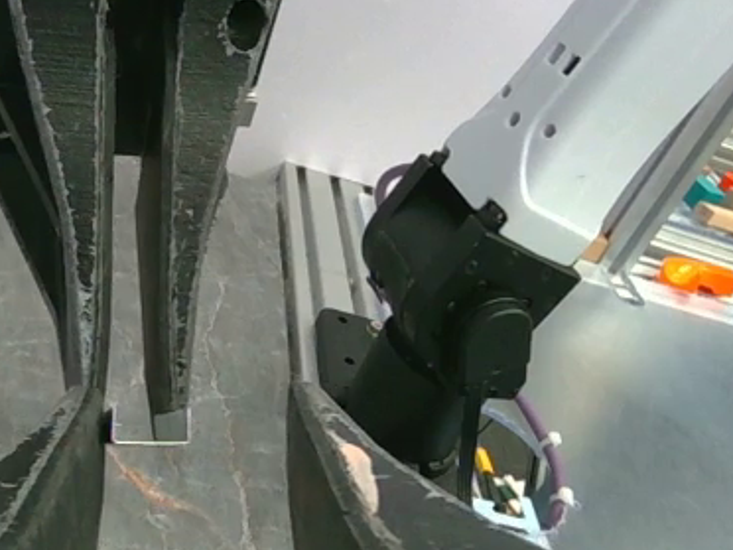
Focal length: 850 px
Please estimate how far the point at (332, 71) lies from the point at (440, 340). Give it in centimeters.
distance from the point at (332, 71) to the point at (440, 340) is roughly 35.2 centimeters
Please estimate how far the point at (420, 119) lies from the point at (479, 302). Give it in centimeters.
distance from the point at (420, 119) to the point at (479, 302) is roughly 36.6 centimeters
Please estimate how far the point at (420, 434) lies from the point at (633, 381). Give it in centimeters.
distance from the point at (420, 434) to the point at (633, 381) is roughly 26.3 centimeters
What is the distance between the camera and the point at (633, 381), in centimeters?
In this image, the depth of the point at (633, 381) is roughly 64.0 centimeters.
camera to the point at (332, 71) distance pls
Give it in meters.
Seen from the camera, the point at (332, 71) lies at a depth of 0.675 meters.
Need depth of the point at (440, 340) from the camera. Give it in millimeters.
The z-distance from the camera to the point at (440, 340) is 384 millimeters.
